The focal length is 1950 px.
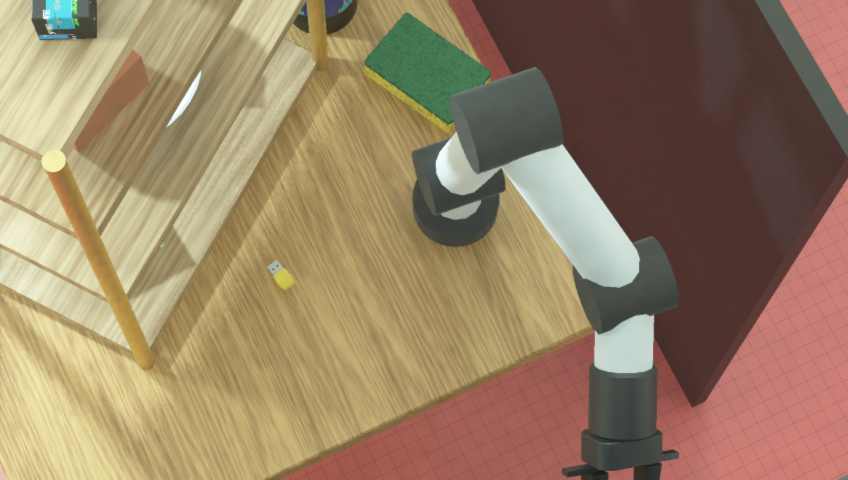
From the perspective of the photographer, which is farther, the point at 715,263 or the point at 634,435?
the point at 715,263

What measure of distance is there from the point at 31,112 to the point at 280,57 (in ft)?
2.00

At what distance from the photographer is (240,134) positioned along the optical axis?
1933 millimetres

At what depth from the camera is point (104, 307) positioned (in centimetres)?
187.5

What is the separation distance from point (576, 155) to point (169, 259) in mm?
835

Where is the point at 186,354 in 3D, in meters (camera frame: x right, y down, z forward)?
(-0.229, 0.110, 1.879)

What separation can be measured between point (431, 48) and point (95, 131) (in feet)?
1.63

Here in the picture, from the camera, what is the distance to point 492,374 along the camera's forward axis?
6.173 feet

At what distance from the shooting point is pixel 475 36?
2.75 m

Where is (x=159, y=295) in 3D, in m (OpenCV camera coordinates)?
(-0.255, 0.053, 1.879)

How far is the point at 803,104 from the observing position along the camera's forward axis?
174.5 cm

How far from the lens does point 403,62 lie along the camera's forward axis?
1948 mm

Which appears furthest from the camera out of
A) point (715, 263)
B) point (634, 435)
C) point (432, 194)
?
point (715, 263)

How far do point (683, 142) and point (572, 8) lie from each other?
0.883 feet

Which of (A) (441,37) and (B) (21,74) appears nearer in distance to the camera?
(B) (21,74)

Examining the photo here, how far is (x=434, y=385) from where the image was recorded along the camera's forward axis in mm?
1873

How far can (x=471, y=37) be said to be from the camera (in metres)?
2.75
